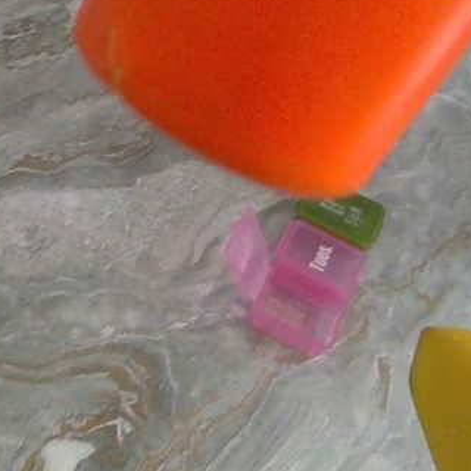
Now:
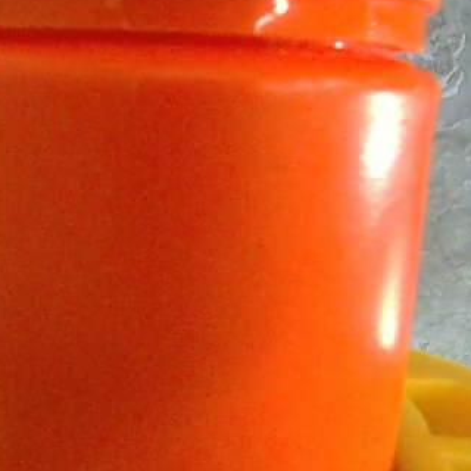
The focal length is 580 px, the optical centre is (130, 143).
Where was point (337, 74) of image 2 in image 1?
out of view
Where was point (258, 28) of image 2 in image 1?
out of view
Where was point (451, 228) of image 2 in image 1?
out of view
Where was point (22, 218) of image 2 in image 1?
out of view
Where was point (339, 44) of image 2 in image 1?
out of view
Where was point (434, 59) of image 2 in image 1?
out of view
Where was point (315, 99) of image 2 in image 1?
out of view
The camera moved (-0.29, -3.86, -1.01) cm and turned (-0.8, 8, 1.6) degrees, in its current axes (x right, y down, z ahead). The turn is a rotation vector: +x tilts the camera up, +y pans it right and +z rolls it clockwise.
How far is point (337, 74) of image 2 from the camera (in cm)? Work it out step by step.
In image 1: out of view, so can't triangulate
Depth by eye ≈ 4.7 cm
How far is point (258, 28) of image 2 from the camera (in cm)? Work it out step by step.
In image 1: out of view, so can't triangulate
Depth by eye ≈ 4.6 cm
